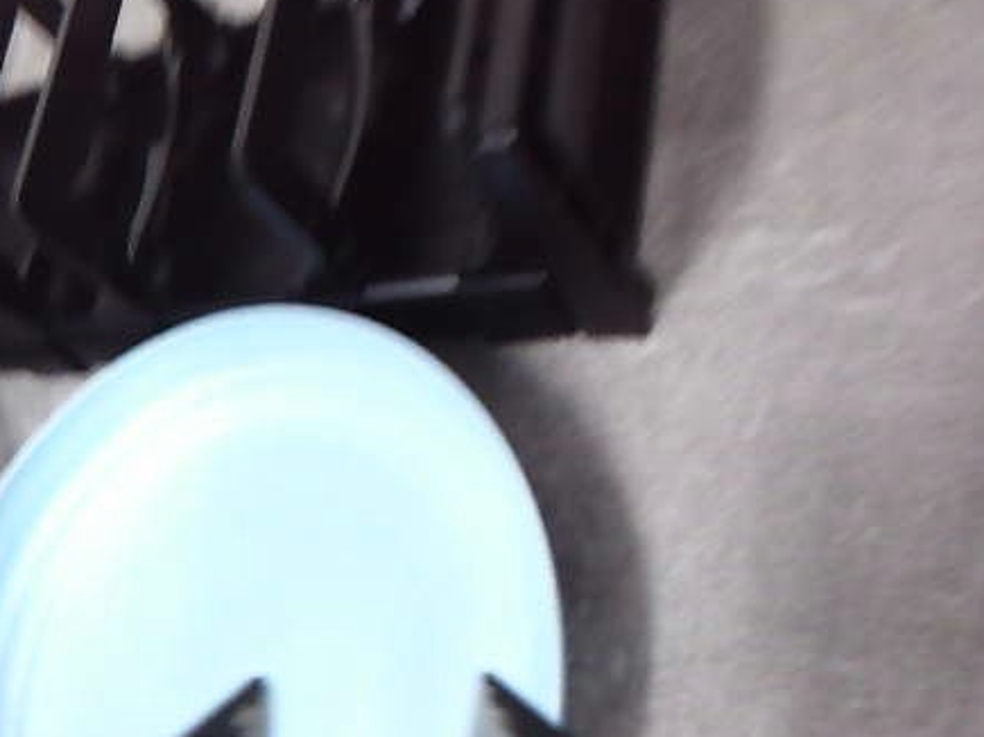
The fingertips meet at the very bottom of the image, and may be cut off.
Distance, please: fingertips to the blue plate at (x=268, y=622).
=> Roughly 147 mm.
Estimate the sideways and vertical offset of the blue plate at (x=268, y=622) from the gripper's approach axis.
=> Left 29 mm, down 58 mm.
